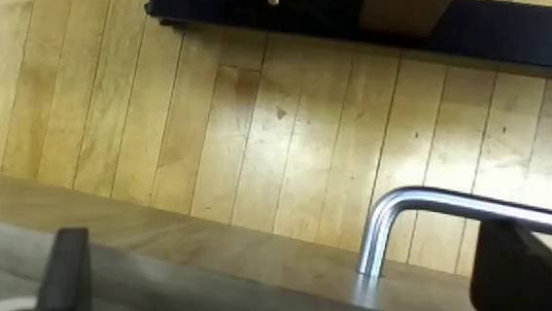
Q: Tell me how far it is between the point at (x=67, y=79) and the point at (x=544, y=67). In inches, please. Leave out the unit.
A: 24.0
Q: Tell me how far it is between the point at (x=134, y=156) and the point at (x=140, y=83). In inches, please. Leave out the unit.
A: 4.1
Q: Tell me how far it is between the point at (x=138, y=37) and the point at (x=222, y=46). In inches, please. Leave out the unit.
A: 4.7
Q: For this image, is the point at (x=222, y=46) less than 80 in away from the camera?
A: Yes
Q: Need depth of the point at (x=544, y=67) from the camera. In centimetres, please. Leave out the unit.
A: 88.1
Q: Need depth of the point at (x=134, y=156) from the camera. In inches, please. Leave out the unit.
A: 38.6
